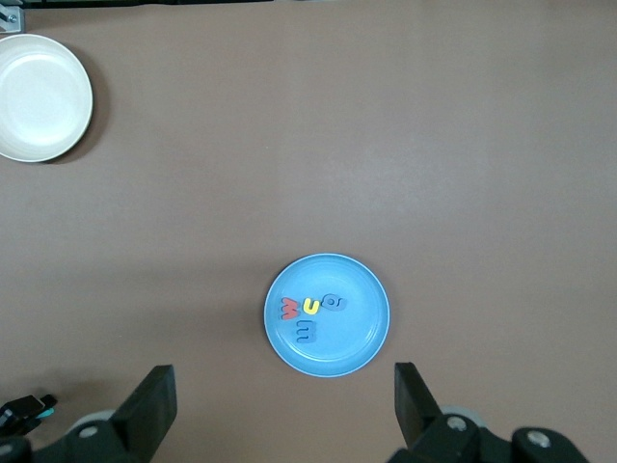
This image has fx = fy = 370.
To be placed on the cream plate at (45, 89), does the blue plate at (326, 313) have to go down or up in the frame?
Up
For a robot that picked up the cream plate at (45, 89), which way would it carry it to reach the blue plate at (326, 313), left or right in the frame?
Right
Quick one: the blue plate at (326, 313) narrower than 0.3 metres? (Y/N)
Y
